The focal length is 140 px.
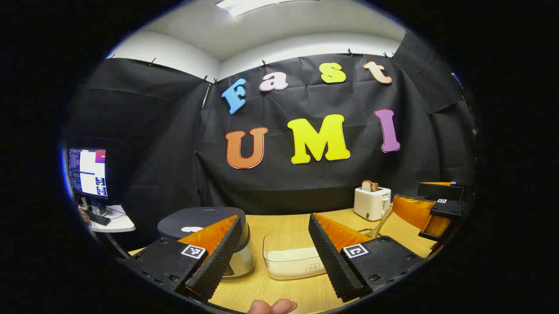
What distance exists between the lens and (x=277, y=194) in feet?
2.551

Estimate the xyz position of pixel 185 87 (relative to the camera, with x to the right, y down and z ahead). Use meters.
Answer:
(-0.795, -0.683, 0.837)

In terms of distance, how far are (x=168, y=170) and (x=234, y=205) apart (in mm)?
551

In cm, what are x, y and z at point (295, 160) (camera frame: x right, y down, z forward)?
(9.8, 1.6, 78.0)

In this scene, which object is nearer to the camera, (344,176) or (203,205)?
(344,176)

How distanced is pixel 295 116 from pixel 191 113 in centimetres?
85.2

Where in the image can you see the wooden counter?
[280, 291]

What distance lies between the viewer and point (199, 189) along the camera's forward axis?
93.2 centimetres

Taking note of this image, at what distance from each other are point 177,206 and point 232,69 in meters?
1.872

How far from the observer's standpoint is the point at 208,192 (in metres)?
0.920

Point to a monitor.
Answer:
(87, 172)

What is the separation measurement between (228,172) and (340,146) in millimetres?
709

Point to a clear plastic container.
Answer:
(294, 257)

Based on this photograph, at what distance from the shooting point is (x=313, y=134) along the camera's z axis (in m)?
0.747

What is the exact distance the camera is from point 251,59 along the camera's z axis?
4.366 feet

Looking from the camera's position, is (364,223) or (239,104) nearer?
(364,223)

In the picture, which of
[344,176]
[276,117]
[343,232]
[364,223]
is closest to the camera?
[343,232]

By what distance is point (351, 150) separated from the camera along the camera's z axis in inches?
26.33

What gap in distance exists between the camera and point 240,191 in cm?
83.3

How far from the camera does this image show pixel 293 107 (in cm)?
80.7

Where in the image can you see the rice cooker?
(201, 219)
